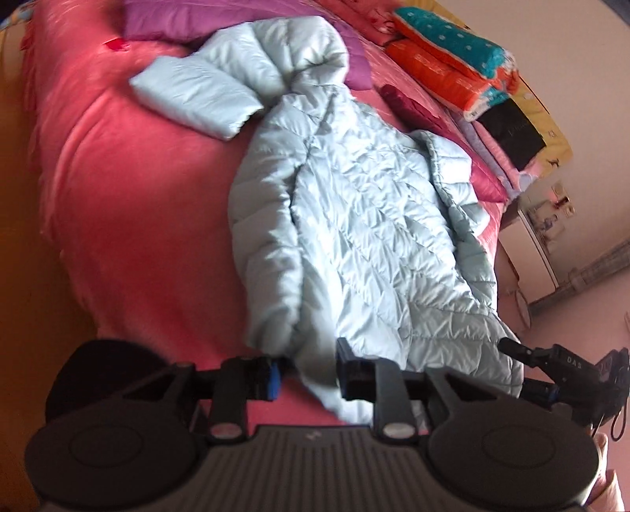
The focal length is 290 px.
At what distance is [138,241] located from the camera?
174mm

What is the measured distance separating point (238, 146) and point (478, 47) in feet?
4.212

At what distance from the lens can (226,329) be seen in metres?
0.183

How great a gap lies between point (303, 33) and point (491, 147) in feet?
4.199

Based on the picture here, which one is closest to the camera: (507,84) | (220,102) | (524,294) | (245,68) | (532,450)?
(532,450)

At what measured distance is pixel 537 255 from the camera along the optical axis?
1.268 metres

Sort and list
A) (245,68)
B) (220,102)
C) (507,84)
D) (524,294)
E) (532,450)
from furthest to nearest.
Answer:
(524,294), (507,84), (245,68), (220,102), (532,450)

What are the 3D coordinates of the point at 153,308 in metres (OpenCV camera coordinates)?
(-0.102, 0.020, 0.164)

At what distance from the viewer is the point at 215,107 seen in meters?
0.205

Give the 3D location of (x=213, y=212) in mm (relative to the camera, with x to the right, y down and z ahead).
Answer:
(-79, -49, 212)

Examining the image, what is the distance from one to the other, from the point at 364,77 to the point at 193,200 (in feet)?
1.513

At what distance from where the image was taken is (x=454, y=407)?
0.216 feet

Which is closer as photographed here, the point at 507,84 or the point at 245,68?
the point at 245,68

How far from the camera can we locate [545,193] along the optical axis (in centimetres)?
138.2

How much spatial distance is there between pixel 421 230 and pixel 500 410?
0.306 m

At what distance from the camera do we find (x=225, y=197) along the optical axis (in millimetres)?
225

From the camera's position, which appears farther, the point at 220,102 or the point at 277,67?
the point at 277,67

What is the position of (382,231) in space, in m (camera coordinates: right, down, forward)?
(0.066, -0.045, 0.289)

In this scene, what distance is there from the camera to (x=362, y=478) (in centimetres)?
4.5

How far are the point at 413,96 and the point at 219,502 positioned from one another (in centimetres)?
118.7

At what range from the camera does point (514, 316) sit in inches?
47.73

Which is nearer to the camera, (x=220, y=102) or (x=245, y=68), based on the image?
(x=220, y=102)

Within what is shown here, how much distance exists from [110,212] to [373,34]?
162.3 centimetres
